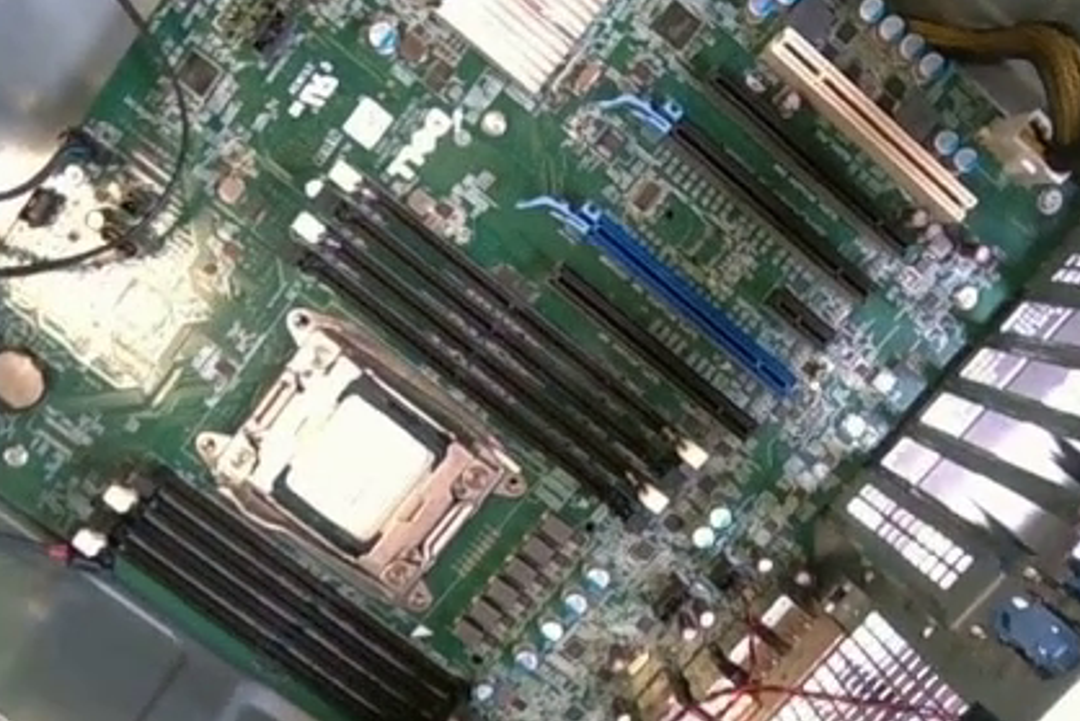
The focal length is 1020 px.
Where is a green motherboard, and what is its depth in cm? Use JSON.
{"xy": [530, 311], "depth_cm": 34.8}
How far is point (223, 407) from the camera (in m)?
0.358
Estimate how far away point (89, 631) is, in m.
0.340
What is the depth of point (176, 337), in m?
0.351
